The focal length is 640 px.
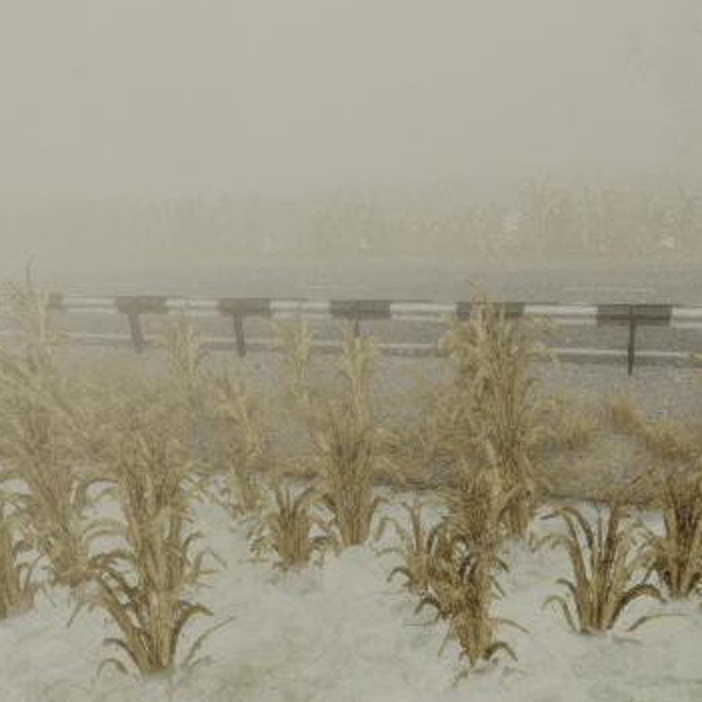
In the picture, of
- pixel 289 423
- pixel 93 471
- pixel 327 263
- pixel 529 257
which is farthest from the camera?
pixel 327 263

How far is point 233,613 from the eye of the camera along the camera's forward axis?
19.5 feet

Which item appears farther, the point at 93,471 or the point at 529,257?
the point at 529,257

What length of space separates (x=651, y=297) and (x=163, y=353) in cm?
876

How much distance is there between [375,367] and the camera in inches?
383

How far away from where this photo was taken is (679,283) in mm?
12208

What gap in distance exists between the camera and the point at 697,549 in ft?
14.2

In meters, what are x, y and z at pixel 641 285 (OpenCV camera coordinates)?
(5.87, -1.32, 12.28)

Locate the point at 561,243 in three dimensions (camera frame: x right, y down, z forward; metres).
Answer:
(6.21, -3.14, 18.23)

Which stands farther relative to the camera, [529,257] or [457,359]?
[529,257]

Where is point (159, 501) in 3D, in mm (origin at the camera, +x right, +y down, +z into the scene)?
(-1466, 1189, 5225)

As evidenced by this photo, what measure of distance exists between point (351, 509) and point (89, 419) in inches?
159

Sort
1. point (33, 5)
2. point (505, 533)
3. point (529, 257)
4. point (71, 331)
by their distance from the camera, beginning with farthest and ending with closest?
point (33, 5) > point (529, 257) > point (71, 331) > point (505, 533)

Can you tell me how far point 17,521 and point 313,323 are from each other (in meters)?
7.07

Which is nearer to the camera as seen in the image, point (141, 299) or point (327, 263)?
point (141, 299)

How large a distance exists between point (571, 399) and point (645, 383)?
116 centimetres

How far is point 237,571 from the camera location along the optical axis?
6542 mm
